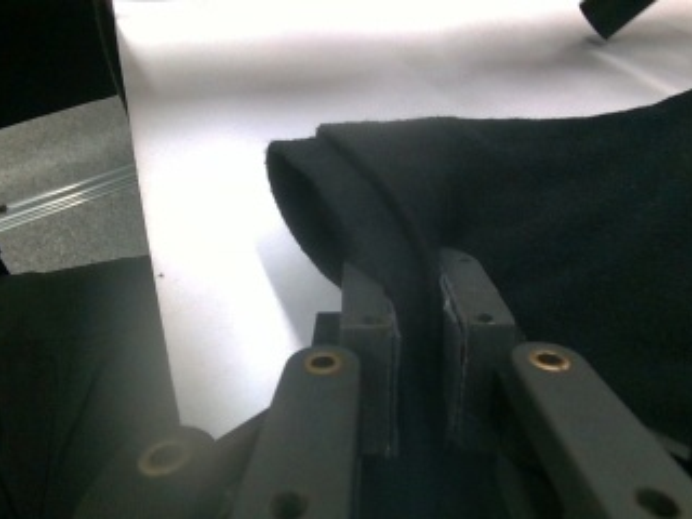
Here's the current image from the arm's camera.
What is the distance between the camera and pixel (619, 167)? Reply in plain English.
Answer: Estimated at 182 mm.
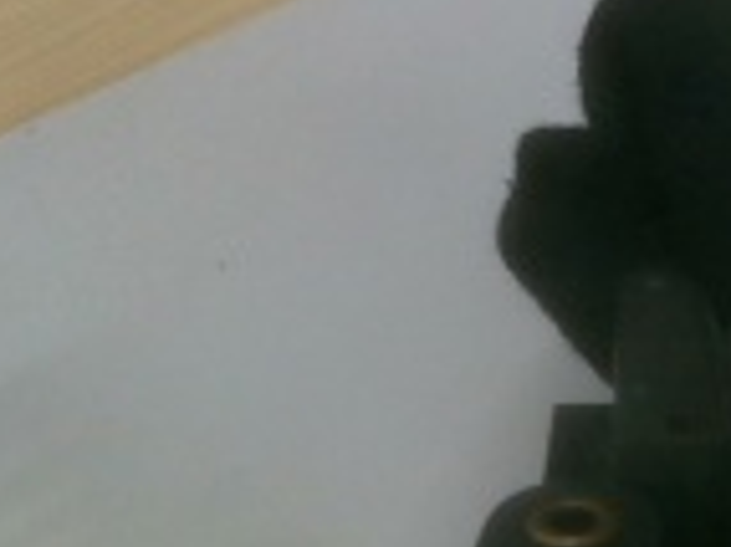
What is the distance between the camera and pixel (319, 488)? Reply in plain English.
Answer: Estimated at 310 mm.
